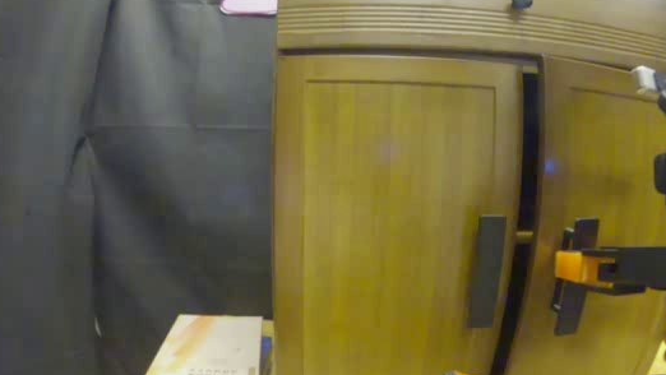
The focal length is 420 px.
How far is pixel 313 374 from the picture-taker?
147mm

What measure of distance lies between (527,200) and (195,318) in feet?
0.632

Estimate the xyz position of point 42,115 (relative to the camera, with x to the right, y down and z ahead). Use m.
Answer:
(-0.193, -0.055, 0.218)

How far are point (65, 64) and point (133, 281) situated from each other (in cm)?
19.9

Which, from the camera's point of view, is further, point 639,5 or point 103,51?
point 103,51

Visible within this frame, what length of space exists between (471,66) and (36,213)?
26.4cm

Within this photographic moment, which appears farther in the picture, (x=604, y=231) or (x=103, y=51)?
(x=103, y=51)

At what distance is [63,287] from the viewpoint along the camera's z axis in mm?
234

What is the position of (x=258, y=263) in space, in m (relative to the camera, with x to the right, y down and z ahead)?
(-0.057, 0.066, 0.303)

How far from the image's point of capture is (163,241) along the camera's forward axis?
0.295 metres

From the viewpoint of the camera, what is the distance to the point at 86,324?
0.830ft

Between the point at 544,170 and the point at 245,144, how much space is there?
0.216 metres

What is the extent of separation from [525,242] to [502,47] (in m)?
0.078

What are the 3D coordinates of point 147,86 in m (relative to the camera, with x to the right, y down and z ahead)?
(-0.141, -0.088, 0.280)

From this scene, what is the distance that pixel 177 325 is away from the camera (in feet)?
0.675

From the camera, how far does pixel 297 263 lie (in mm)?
141

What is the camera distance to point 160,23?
11.05 inches

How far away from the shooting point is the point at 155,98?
11.08 inches

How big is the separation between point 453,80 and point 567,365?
0.454ft

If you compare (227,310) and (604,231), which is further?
(227,310)

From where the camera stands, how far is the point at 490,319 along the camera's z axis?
0.128 meters
